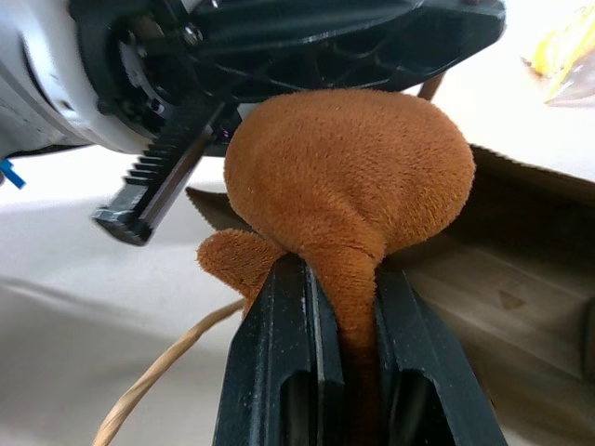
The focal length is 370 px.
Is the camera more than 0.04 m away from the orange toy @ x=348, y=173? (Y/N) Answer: Y
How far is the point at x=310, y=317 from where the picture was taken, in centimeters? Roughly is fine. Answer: Estimated at 6 cm.
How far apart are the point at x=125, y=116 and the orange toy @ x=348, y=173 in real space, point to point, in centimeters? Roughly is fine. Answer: They're about 8 cm apart.
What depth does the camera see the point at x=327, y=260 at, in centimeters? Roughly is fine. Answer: About 7 cm.
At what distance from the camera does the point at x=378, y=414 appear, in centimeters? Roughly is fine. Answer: It's roughly 6 cm from the lens.
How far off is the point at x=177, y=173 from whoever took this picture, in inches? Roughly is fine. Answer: 4 in.
